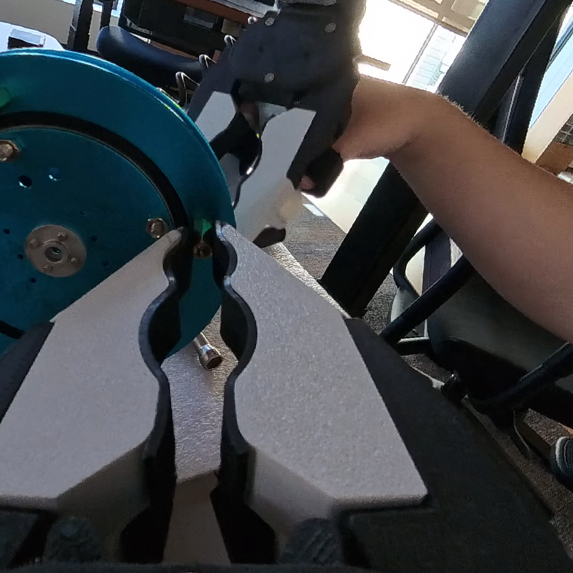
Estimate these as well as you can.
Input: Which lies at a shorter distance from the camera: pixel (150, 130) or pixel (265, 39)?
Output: Pixel (150, 130).
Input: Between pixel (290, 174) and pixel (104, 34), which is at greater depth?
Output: Pixel (104, 34).
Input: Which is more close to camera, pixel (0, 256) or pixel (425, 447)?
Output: Pixel (425, 447).
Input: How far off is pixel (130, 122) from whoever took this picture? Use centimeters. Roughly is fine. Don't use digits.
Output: Thirteen centimetres.
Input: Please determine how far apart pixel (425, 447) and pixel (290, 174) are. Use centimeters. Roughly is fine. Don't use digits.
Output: Twenty centimetres.
